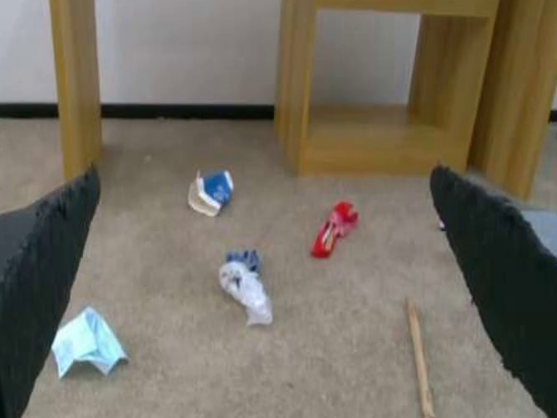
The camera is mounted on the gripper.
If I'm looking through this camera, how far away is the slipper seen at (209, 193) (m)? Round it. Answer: approx. 1.05 meters
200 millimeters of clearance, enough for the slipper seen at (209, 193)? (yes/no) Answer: yes
